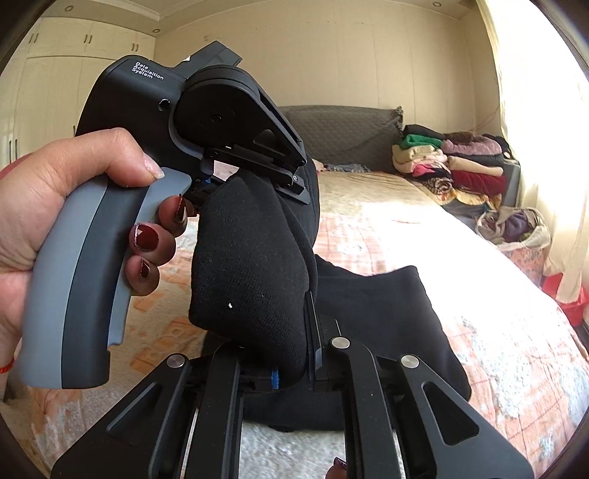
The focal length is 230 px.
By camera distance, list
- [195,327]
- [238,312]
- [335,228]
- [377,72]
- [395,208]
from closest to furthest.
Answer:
[238,312] → [195,327] → [335,228] → [395,208] → [377,72]

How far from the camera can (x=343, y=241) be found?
480 millimetres

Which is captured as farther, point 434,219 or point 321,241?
point 434,219

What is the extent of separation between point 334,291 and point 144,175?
0.26 meters

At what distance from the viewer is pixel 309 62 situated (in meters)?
1.76

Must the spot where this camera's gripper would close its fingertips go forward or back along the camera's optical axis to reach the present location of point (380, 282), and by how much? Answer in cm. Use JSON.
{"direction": "forward", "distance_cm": 15.4}

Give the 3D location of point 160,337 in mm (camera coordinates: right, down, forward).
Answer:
(-158, 115, 220)

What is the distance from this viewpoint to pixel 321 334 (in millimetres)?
85

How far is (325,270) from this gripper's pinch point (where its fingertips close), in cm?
21.1

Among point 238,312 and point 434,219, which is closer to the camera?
point 238,312

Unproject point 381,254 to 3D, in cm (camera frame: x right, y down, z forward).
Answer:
(17.0, 2.5, 41.1)

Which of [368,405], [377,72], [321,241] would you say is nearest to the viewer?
[368,405]

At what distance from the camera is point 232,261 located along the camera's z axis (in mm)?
74

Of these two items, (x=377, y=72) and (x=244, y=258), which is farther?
(x=377, y=72)

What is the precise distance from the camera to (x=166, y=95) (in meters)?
0.06

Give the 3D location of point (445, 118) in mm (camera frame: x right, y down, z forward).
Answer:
(1583, -1277, 1682)

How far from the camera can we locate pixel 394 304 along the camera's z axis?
23.8 centimetres

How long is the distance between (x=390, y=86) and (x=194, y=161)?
7.980 ft

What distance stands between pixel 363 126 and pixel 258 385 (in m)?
2.09

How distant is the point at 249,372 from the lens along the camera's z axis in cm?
6.8

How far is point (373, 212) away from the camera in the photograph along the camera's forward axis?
698 millimetres

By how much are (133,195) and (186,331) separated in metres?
0.21

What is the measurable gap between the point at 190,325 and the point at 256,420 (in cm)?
15.1

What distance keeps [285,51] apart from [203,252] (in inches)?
102.15

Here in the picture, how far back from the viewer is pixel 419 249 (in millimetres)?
430

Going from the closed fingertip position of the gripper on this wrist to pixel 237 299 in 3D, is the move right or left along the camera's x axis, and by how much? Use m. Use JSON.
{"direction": "left", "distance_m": 0.019}

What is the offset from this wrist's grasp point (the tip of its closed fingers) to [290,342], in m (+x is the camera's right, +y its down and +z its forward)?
(-0.002, 0.000, -0.054)
